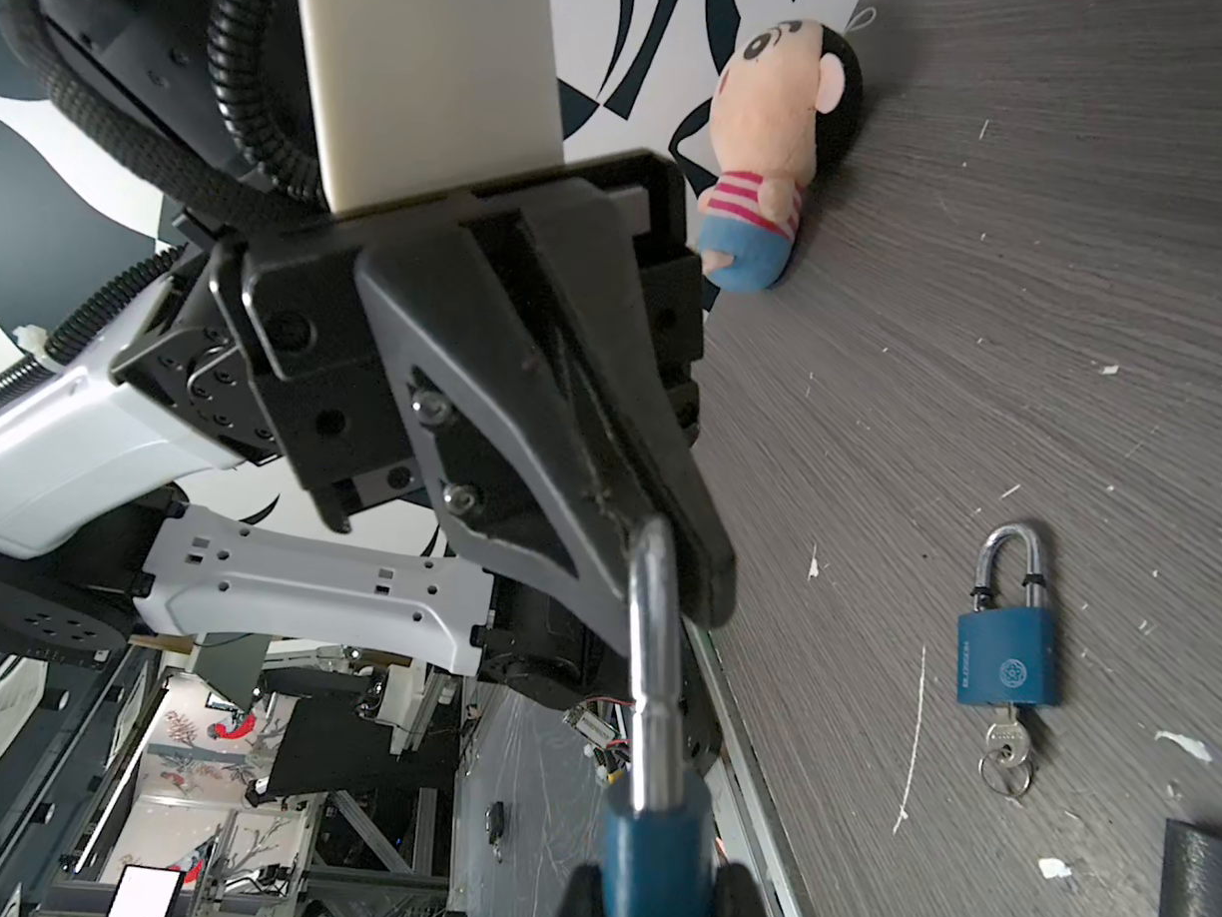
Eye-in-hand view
Q: Let me know the length of the padlock seen at [1008, 638]. Round it. Reply in plain English.
A: The longest side of the padlock seen at [1008, 638] is approximately 7 centimeters.
